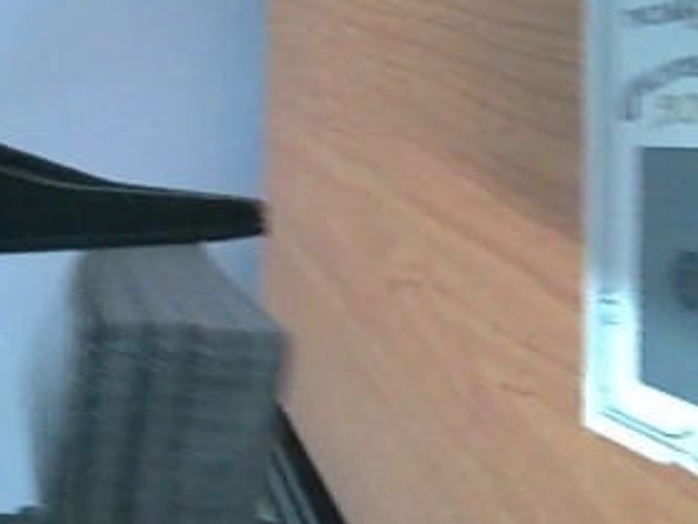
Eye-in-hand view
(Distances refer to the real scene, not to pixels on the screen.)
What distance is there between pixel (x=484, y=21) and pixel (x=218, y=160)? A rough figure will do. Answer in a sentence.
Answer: The actual distance between pixel (x=484, y=21) and pixel (x=218, y=160) is close to 31 centimetres.
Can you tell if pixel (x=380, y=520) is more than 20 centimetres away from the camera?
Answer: yes
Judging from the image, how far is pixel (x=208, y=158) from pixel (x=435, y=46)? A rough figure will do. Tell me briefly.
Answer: Going straight from pixel (x=208, y=158) to pixel (x=435, y=46) covers 28 centimetres.
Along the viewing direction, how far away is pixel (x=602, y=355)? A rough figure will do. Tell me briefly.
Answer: Pixel (x=602, y=355) appears at a camera distance of 18 centimetres.
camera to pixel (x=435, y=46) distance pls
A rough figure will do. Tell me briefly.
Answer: Measured from the camera, pixel (x=435, y=46) is 29 centimetres away.
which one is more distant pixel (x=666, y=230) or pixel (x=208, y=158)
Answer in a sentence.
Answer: In terms of distance to the camera, between pixel (x=666, y=230) and pixel (x=208, y=158) the larger belongs to pixel (x=208, y=158).
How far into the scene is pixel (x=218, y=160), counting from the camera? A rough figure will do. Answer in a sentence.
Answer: Seen from the camera, pixel (x=218, y=160) lies at a depth of 55 centimetres.
